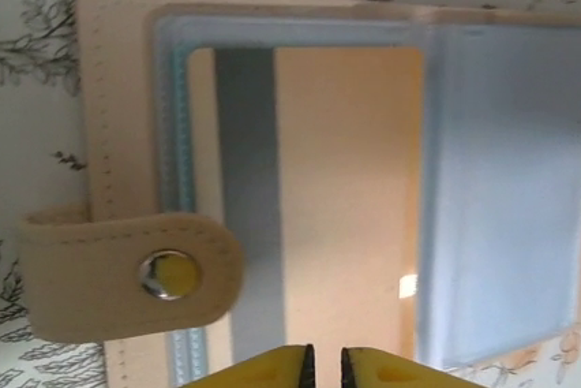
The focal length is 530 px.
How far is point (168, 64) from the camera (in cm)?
10.8
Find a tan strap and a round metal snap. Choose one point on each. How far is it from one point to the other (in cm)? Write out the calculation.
Tan strap: at (86, 294), depth ≈ 9.2 cm
Round metal snap: at (171, 271), depth ≈ 9.3 cm
Offset across the image ≈ 1.5 cm
Depth offset = 9.3 - 9.2 = 0.1 cm
Total distance = sqrt(offset across the image^2 + depth offset^2) = sqrt(1.5^2 + 0.1^2) = 1.5 cm
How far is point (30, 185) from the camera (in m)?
0.101
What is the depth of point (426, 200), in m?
0.143
